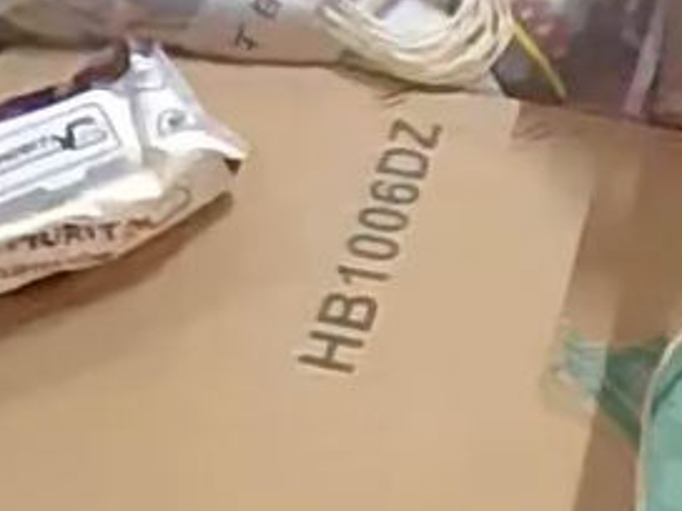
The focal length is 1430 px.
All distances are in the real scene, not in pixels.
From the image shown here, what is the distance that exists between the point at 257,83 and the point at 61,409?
256 mm

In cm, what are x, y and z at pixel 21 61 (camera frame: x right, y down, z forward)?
(-22.1, -13.4, 99.8)

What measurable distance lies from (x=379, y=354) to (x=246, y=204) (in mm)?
145

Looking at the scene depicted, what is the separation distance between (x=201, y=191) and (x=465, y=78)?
0.184 m

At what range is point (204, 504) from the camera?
0.699 meters

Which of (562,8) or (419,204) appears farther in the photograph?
(562,8)

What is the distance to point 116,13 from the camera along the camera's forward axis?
962 millimetres

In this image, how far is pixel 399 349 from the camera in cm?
75.2

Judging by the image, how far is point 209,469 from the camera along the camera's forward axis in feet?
2.339

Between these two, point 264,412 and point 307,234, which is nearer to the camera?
point 264,412

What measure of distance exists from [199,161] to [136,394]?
5.65 inches

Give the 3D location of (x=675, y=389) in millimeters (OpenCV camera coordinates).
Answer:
(170, 68, 723)

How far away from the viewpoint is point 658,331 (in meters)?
0.728

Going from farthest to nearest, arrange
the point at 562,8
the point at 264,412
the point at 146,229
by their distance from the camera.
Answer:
1. the point at 562,8
2. the point at 146,229
3. the point at 264,412

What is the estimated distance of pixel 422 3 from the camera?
912 millimetres

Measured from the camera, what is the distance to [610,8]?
91.6cm

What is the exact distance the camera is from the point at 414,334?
75.6 centimetres

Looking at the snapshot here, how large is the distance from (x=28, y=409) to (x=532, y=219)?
29.7 cm

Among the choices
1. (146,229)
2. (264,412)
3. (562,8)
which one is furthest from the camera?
(562,8)

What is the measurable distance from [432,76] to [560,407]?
265 millimetres

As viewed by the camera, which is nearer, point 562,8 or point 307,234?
point 307,234

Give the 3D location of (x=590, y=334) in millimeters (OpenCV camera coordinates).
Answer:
(130, 41, 740)

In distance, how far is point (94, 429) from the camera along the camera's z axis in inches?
29.61
